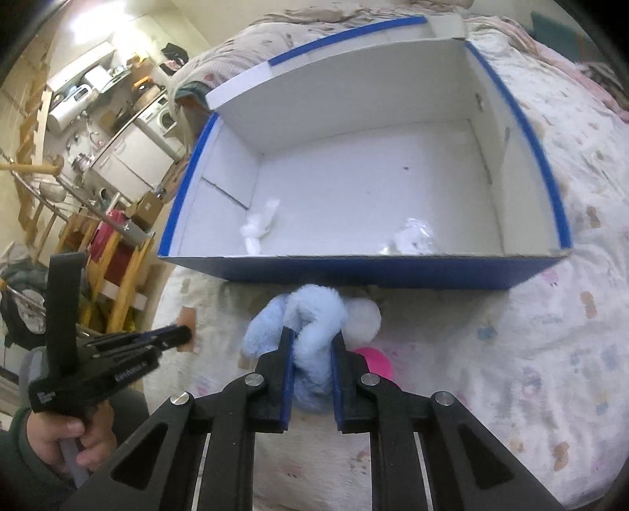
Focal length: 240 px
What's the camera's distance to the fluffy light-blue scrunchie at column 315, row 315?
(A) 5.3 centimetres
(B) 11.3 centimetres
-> B
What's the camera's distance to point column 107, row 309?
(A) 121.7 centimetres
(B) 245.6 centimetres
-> A
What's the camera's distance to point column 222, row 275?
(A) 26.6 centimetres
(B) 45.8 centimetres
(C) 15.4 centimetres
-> A
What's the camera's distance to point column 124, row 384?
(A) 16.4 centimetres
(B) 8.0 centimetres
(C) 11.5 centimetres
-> C
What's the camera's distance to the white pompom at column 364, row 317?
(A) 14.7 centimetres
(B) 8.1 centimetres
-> A
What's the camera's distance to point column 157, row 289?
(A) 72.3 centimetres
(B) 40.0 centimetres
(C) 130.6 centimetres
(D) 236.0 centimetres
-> C
